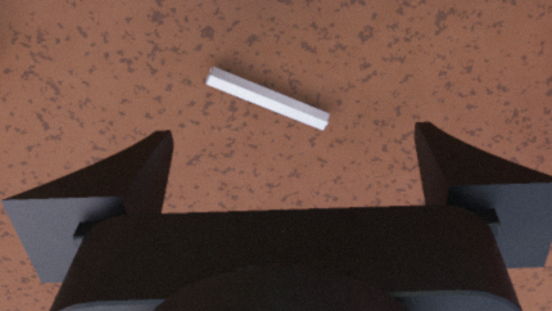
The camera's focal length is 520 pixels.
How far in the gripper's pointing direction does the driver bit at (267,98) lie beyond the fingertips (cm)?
2.7 cm

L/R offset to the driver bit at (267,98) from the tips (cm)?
1.1 cm left

